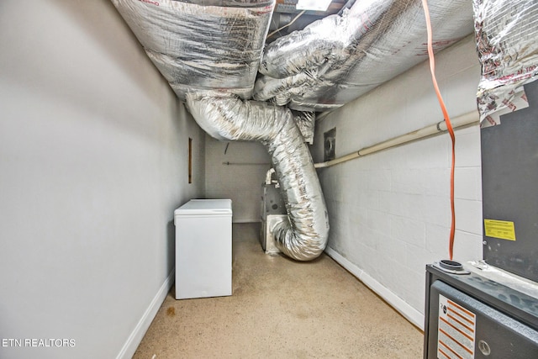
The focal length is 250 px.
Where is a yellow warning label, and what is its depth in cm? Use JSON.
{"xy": [499, 229], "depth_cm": 120.8}
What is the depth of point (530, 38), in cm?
113.2
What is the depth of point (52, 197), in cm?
135.1
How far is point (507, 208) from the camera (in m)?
1.180
